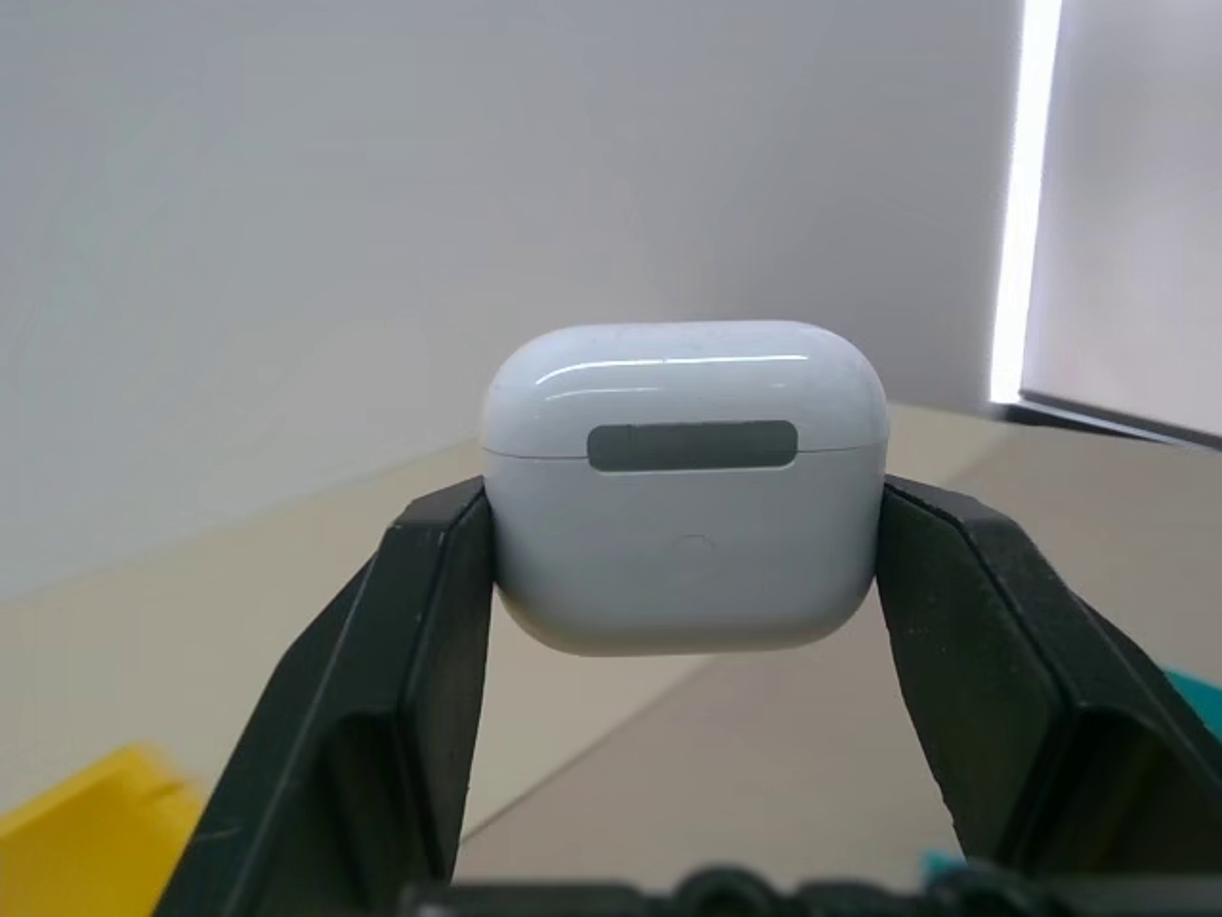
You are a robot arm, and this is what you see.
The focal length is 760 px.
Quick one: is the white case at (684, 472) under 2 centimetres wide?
no
